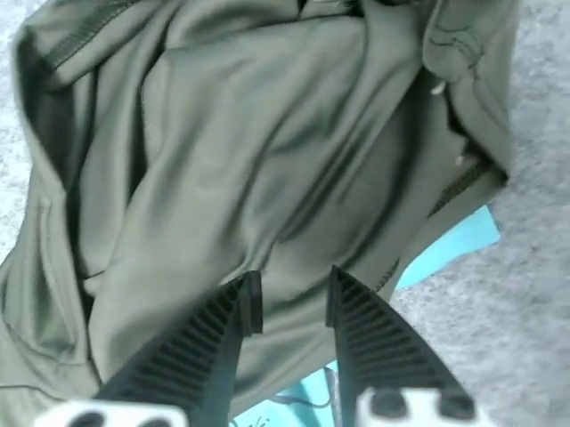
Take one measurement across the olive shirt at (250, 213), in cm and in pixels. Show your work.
True size ≈ 18.6 cm
Opposite edges: (25, 213), (468, 213)
Apparent size = 468 - 25 = 443 px
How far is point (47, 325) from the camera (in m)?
0.16
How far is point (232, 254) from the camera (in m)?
0.14
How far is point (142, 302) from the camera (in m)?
0.14
